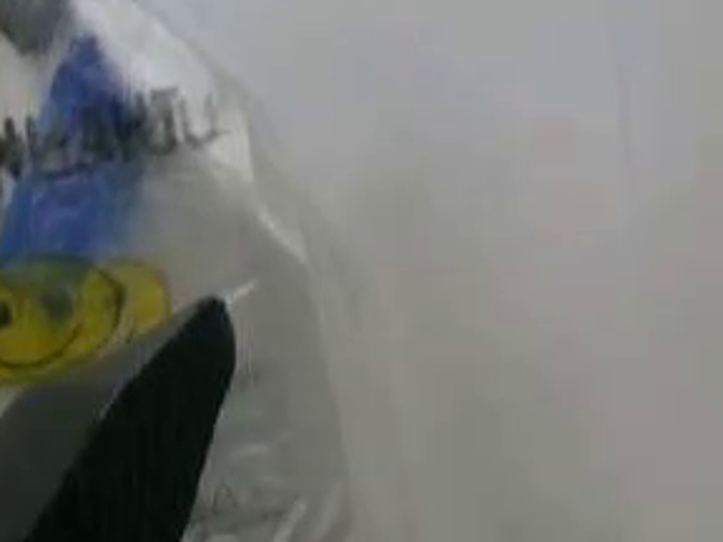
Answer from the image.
[request] I'd like to know the distance between the surface at (x=174, y=101) and the hanging garbage bag at (x=69, y=257). Answer in centimeters. Answer in JSON.
[reply] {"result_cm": 10.3}
[request] Where along the depth axis is the surface at (x=194, y=196), counting from the camera, in centimeters? Answer in JSON.
[reply] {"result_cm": 56.0}
[request] Is the hanging garbage bag at (x=69, y=257) nearer than 40 cm to the camera or not? Answer in JSON.
[reply] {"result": false}
[request] please estimate depth for the surface at (x=234, y=99)
Answer in centimeters. Answer in JSON.
[reply] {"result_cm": 56.2}
[request] What is the distance between the camera and the surface at (x=598, y=472), in centimeters? Answer in JSON.
[reply] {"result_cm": 54.6}
[request] Depth to the surface at (x=174, y=101), please. Answer in centimeters. Answer in JSON.
[reply] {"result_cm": 55.8}
[request] Range to the surface at (x=653, y=475), in centimeters? Answer in JSON.
[reply] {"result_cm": 54.0}
[request] Estimate how far the surface at (x=234, y=99) lies from the surface at (x=473, y=237) in the physical scene. Answer in centimeters. Answer in JSON.
[reply] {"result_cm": 17.2}
